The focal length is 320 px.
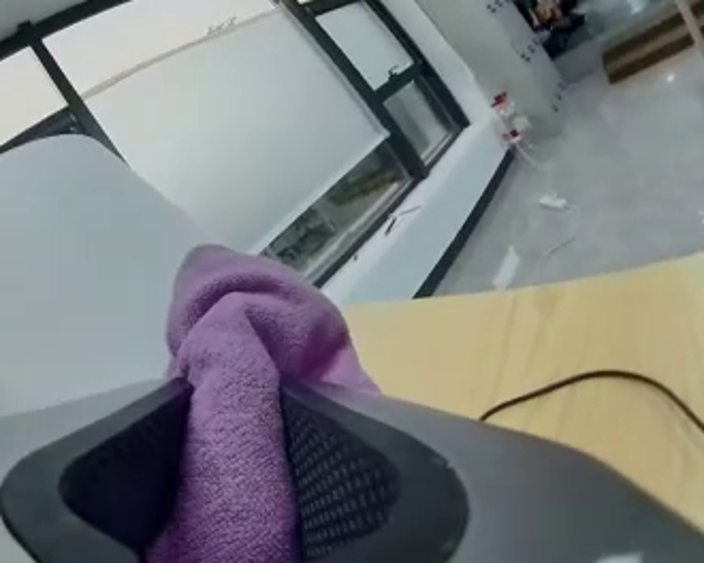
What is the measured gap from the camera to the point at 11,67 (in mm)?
795

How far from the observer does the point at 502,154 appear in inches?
99.56

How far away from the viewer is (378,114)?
2138 millimetres

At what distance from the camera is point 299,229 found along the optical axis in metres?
1.85

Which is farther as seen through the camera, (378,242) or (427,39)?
(427,39)

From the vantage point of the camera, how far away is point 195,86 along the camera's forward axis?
4.694ft

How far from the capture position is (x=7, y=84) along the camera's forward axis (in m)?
0.80

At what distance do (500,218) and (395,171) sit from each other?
78.1 cm

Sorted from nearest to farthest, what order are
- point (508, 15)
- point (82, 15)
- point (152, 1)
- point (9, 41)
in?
point (9, 41), point (82, 15), point (152, 1), point (508, 15)

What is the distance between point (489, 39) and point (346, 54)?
1.12 m

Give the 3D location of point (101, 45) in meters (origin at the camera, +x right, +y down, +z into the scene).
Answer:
(-1.305, -1.311, 1.108)

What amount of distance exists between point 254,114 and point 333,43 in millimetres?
875

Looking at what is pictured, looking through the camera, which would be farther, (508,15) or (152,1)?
(508,15)

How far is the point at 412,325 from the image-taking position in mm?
470

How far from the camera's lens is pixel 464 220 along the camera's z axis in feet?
6.95

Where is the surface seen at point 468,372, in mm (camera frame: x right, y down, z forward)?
(122, 94, 352)

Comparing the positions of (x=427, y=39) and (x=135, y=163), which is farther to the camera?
(x=427, y=39)

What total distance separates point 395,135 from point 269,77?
0.96 metres

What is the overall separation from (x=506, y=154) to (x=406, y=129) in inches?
33.46

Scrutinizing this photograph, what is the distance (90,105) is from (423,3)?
259.4 centimetres

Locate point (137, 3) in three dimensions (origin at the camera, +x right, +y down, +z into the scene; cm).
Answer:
(-118.9, -171.8, 121.3)

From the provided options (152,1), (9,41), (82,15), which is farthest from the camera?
(152,1)

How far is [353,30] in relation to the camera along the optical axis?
84.81 inches
